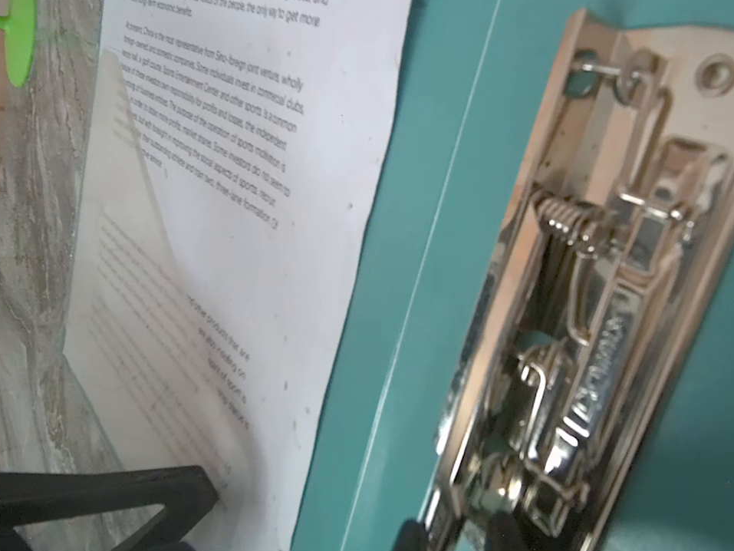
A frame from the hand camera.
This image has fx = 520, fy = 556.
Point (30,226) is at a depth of 14.6 inches.
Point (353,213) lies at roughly 5.2 inches from the camera.
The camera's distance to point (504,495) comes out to 3.8 inches.
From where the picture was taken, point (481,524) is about 3.9 inches away.
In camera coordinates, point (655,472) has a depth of 3.1 inches.
